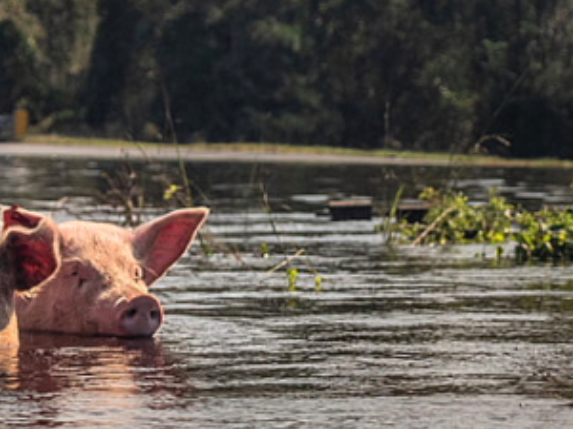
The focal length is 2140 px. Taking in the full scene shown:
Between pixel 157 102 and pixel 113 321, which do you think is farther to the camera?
pixel 157 102

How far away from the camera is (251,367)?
1331cm

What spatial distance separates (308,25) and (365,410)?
60.7 meters

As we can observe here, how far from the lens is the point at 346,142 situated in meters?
69.4

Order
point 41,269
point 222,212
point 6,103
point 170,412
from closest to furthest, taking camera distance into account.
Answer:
point 170,412
point 41,269
point 222,212
point 6,103

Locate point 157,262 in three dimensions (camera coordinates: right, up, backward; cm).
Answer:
(-94, -35, -1567)

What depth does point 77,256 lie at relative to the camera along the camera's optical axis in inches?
588

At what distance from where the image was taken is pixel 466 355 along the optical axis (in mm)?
14062

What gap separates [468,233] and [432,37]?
4167 cm

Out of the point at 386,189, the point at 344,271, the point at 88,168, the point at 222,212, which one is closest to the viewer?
the point at 344,271

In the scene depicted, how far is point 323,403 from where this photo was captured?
11678 millimetres

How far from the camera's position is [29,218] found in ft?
47.8

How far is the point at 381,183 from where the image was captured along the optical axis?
42812 mm

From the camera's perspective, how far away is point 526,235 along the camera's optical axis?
23693mm

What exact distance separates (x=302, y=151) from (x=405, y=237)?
3603cm

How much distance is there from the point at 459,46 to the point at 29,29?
60.5ft

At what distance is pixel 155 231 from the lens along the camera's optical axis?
15422 millimetres

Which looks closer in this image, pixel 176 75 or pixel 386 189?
pixel 386 189

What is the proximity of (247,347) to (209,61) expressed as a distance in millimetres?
57950

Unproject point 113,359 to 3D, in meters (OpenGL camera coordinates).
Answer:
(-1.08, -0.92, -13.50)

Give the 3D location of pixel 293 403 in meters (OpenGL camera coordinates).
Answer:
(0.03, -1.02, -11.67)

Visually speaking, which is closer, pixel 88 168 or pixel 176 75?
pixel 88 168

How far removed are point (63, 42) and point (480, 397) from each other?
218 feet
